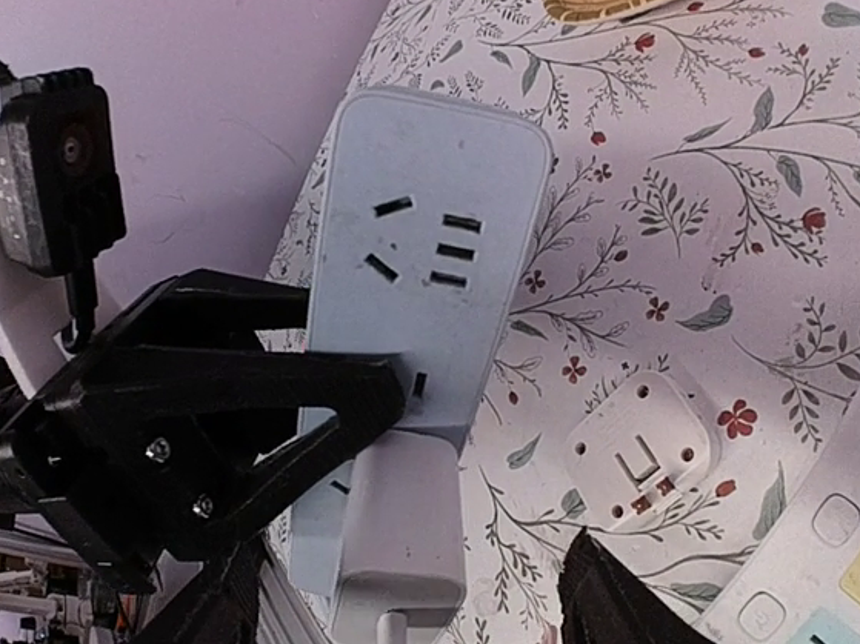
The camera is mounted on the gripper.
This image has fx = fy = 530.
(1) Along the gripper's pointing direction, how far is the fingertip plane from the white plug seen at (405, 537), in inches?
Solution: 0.3 inches
